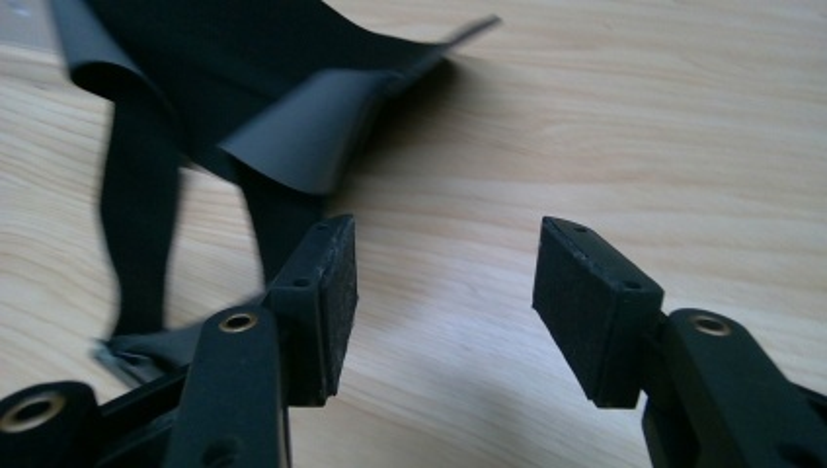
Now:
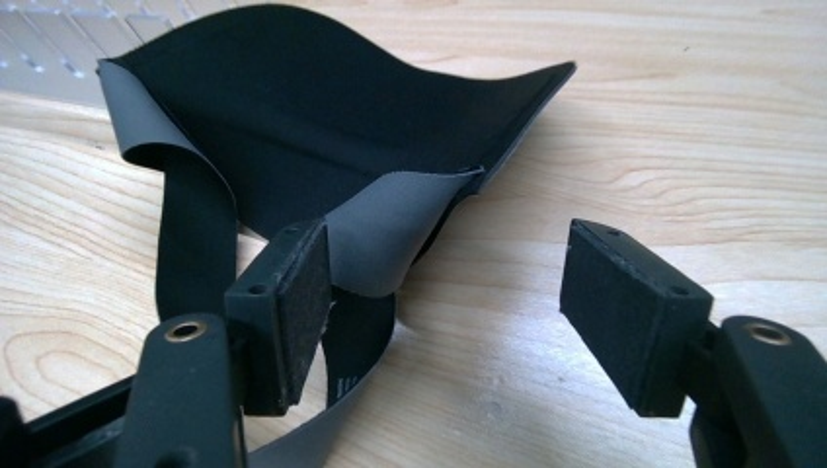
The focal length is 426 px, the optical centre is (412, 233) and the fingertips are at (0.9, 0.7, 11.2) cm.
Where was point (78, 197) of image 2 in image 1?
[20, 133]
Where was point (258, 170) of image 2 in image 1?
[204, 111]
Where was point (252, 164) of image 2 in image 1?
[199, 105]
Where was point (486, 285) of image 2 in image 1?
[414, 212]
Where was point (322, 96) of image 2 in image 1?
[275, 48]
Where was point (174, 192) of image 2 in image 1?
[122, 121]
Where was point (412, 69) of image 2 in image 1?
[360, 30]
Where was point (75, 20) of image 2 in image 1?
out of view
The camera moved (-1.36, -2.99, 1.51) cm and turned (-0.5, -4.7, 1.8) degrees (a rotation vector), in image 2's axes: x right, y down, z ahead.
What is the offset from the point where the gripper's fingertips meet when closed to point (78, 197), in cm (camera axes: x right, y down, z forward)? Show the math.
Match in image 1: (20, 133)
Lens distortion: small
Corrected for the turn = (20, 133) rotated by (0.5, 4.7, -1.8) degrees = (77, 147)
Parallax in y = 147 − 197 = -50 px
Pixels from centre = 147 − 233 = -86 px
Depth = (focal length × move down − pixels from centre × move ahead) / parallax = (426 × (-2.99) − (-86) × 1.51) / (-50) = (-1273.74 − (-129.86)) / (-50) = -1143.88 / (-50) = 22.9 cm
Right of the camera ≈ -18.2 cm
Down from the camera ≈ -1.9 cm
Offset = (right, down, depth) − fingertips = (-18.2, -1.9, 22.9) − (0.9, 0.7, 11.2) = (-19.1, -2.6, 11.7) cm
Would the fingertips close on that exact spot? no
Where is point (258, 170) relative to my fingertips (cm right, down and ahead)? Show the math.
Match in image 1: (204, 111)
Lens distortion: small
Corrected for the turn = (204, 111) rotated by (0.5, 4.7, -1.8) degrees = (242, 117)
Parallax in y = 117 − 170 = -53 px
Pixels from centre = 117 − 233 = -116 px
Depth = (focal length × move down − pixels from centre × move ahead) / parallax = (426 × (-2.99) − (-116) × 1.51) / (-53) = (-1273.74 − (-175.16)) / (-53) = -1098.58 / (-53) = 20.7 cm
Right of the camera = (x − centre x) × depth / focal length = (258 − 412) × 20.7 / 426 = -7.5 cm
Down from the camera = (y − centre y) × depth / focal length = (170 − 233) × 20.7 / 426 = -3.1 cm
Offset = (right, down, depth) − fingertips = (-7.5, -3.1, 20.7) − (0.9, 0.7, 11.2) = (-8.4, -3.8, 9.5) cm
Would the fingertips close on that exact spot? no
